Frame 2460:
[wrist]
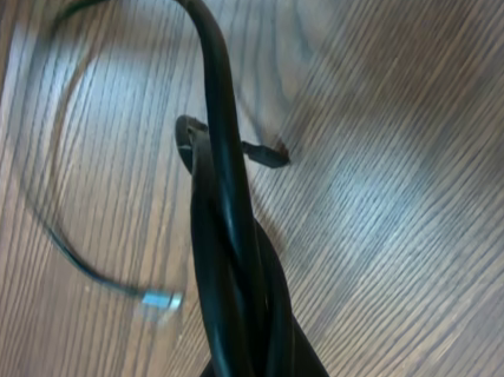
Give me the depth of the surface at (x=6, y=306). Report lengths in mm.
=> 336 mm
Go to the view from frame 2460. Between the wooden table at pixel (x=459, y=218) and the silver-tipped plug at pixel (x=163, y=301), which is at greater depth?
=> The silver-tipped plug
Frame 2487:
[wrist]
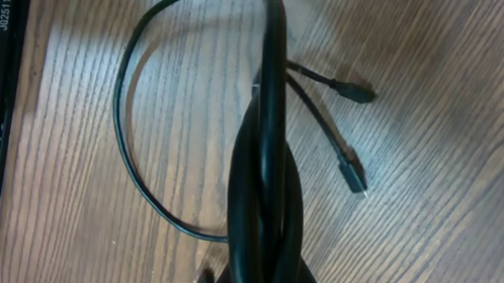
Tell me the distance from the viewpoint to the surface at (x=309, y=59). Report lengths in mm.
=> 221 mm
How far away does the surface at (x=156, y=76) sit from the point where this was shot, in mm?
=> 254 mm
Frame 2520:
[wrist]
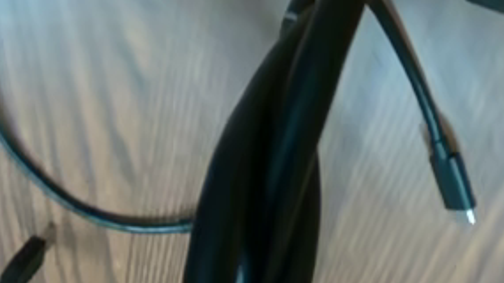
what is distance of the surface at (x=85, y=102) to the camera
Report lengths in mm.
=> 245 mm
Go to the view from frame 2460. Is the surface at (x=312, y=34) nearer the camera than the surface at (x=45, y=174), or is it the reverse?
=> The surface at (x=312, y=34)
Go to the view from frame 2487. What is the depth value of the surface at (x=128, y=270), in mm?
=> 317 mm
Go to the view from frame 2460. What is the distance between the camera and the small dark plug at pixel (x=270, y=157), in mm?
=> 236 mm
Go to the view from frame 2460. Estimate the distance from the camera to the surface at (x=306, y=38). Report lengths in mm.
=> 211 mm
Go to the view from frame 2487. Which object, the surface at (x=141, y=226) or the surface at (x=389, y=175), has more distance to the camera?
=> The surface at (x=141, y=226)
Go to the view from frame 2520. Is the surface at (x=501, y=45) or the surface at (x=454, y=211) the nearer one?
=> The surface at (x=501, y=45)
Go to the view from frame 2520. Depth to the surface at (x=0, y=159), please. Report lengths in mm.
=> 264 mm
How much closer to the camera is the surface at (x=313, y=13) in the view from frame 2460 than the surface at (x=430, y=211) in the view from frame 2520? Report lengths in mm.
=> 38 mm
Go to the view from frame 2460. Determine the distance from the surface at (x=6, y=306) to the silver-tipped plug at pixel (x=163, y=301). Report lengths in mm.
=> 152 mm
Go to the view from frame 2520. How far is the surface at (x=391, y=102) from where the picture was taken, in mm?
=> 226 mm
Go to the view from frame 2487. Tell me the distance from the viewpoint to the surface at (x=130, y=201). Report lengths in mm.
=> 294 mm
